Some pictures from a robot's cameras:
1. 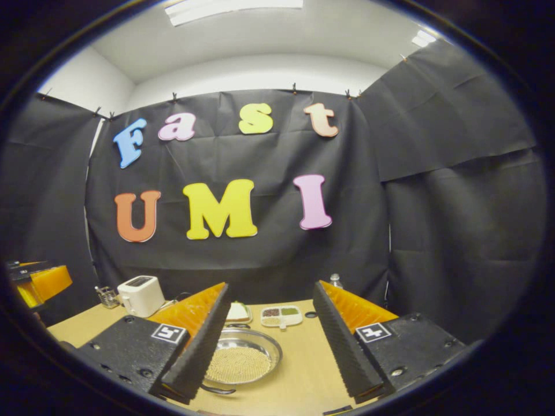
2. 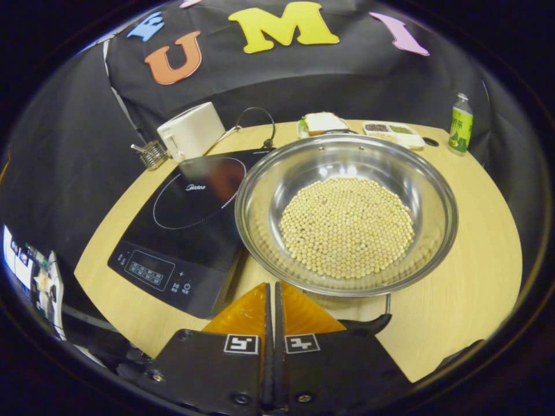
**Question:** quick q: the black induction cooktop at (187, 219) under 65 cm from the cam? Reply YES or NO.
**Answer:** YES.

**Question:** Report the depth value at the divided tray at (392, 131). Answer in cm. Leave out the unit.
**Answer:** 40.6

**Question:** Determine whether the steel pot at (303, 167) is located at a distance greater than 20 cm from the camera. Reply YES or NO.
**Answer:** YES.

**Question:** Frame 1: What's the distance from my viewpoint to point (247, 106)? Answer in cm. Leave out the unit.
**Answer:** 103.1

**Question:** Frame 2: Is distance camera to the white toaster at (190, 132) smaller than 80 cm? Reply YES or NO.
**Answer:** YES.

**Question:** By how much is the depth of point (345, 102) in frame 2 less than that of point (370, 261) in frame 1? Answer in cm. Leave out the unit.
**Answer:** 35.0

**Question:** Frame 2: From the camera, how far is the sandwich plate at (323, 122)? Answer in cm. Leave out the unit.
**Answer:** 45.7

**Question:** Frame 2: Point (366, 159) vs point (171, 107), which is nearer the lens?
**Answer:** point (366, 159)

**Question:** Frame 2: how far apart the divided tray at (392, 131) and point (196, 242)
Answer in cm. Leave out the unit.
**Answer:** 55.4

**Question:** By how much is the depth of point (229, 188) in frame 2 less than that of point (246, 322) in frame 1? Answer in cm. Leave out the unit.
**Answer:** 27.4

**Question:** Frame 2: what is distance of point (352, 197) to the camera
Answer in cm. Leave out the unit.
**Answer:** 27.1

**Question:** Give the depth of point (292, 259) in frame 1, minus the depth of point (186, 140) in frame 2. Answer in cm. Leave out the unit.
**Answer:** 44.0

